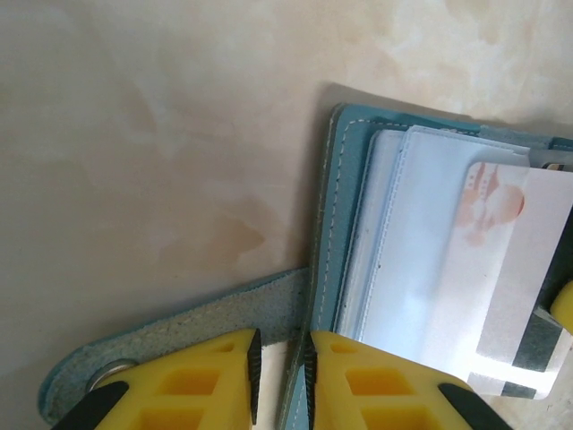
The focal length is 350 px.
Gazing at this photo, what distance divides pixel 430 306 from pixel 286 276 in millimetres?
53

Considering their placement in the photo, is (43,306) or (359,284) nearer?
(43,306)

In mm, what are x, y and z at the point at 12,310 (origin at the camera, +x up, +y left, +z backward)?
(-17, 49, -64)

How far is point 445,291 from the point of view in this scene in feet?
0.37

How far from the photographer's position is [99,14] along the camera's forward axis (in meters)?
0.06

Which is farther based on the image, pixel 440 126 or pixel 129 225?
pixel 440 126

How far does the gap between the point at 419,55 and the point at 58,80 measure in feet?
0.27

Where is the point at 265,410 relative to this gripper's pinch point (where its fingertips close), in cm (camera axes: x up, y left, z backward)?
(-2.4, 0.5, -1.1)

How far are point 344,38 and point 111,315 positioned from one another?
0.08 m

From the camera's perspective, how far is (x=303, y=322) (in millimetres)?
95

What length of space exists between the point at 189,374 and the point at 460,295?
0.295 feet

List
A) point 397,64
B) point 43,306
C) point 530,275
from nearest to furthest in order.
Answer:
point 43,306
point 397,64
point 530,275

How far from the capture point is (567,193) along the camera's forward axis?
4.32 inches

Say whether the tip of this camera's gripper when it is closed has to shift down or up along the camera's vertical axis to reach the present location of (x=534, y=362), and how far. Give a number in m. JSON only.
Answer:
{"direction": "down", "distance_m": 0.020}

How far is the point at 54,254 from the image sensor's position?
0.07 m

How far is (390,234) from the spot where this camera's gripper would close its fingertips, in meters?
0.04

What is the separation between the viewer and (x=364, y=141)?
0.275 ft

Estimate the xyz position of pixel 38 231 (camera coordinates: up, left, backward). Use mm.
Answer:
(-2, 43, -62)

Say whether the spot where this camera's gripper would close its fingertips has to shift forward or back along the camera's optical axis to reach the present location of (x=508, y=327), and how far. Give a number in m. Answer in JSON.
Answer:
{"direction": "forward", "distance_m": 0.031}

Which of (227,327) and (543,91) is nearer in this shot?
(227,327)

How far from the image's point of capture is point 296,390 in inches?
3.98

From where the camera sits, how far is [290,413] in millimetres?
104

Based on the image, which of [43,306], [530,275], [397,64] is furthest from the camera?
[530,275]

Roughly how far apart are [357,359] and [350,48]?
0.07 m

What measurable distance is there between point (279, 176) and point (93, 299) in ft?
0.15

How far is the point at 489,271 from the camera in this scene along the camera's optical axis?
11.5 cm

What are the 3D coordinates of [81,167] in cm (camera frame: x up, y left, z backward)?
(0.9, 3.5, -6.2)
